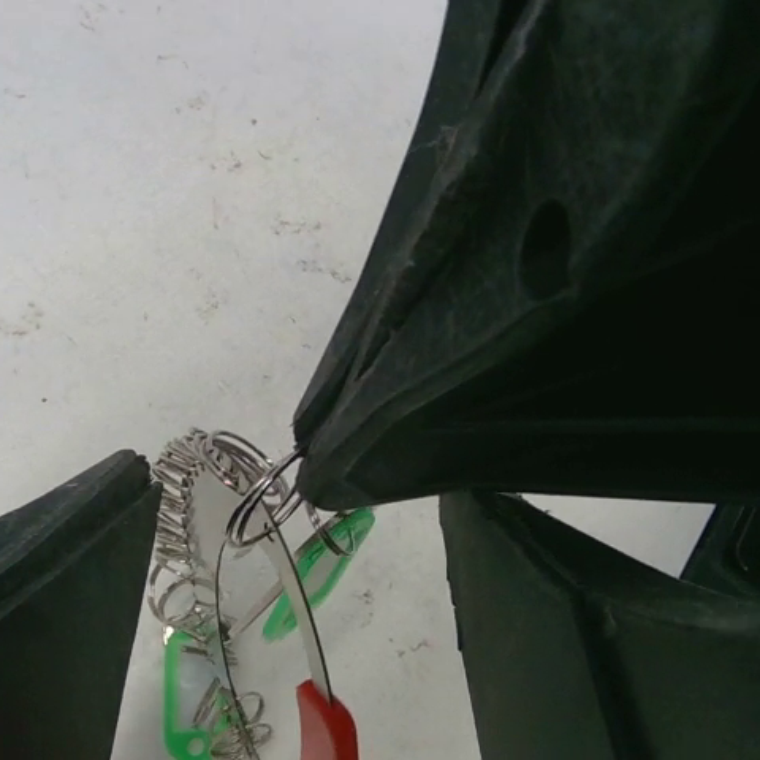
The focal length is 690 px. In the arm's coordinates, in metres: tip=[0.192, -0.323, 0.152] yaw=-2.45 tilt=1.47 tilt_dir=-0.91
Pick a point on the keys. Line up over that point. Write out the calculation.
Keys: at (186, 683)
Spot straight below the gripper: (292, 466)
Error right in the picture ≈ -0.006 m
Error up in the picture ≈ -0.021 m
Picture right, in the arm's axes = (cos(yaw), sin(yaw)) = (cos(-2.45), sin(-2.45)) = (-0.770, -0.638)
Picture up, in the arm's axes = (-sin(yaw), cos(yaw)) = (0.638, -0.770)
Move = error right × picture right + error up × picture up = -0.006 × (-0.770, -0.638) + (-0.021) × (0.638, -0.770) = (-0.009, 0.020) m
Goal = tip + move = (0.192, -0.323) + (-0.009, 0.020) = (0.183, -0.303) m
Distance to move = √((-0.009)² + 0.020²) = 0.022 m
Lined up to begin with (within 0.02 m)? 0.022 ≥ 0.02, so no
